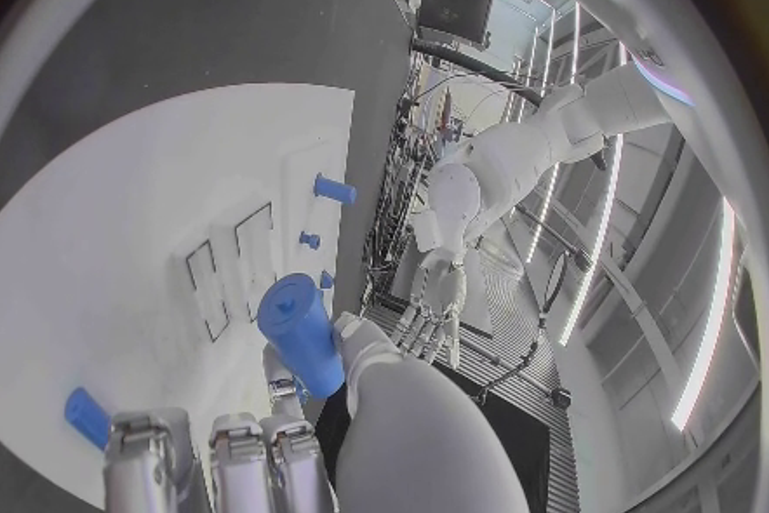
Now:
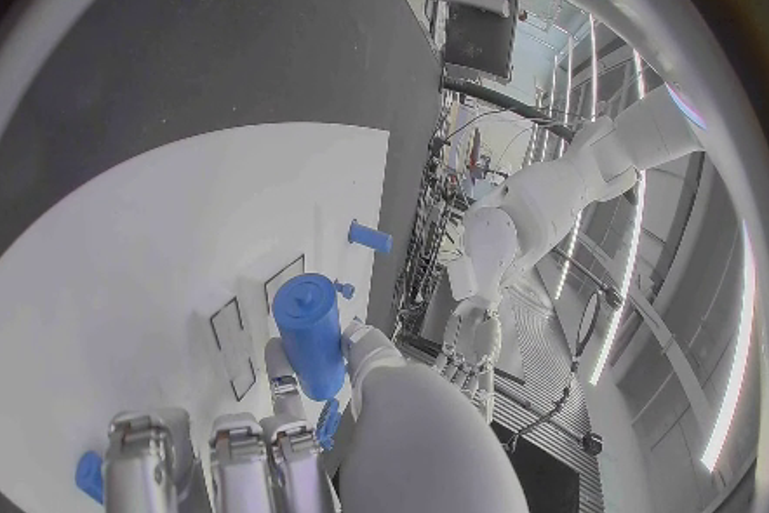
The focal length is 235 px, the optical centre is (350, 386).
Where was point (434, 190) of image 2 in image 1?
[402, 150]
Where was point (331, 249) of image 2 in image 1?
[297, 201]
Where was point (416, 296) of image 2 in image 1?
[386, 255]
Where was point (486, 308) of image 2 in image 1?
[451, 260]
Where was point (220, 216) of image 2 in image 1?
[194, 168]
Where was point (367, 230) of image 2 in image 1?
[333, 183]
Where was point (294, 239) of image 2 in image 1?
[262, 189]
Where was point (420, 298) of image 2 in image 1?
[389, 257]
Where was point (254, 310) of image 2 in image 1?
[226, 254]
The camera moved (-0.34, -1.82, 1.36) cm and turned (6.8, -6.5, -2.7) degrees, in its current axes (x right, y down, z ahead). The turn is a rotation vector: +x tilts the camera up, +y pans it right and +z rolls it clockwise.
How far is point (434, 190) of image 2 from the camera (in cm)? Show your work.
Same point in image 1: (402, 150)
Lens distortion: too large to triangulate
Estimated depth ≈ 55.1 cm
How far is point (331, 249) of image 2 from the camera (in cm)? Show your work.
Same point in image 1: (297, 201)
Lens distortion: too large to triangulate
Estimated depth ≈ 20.3 cm
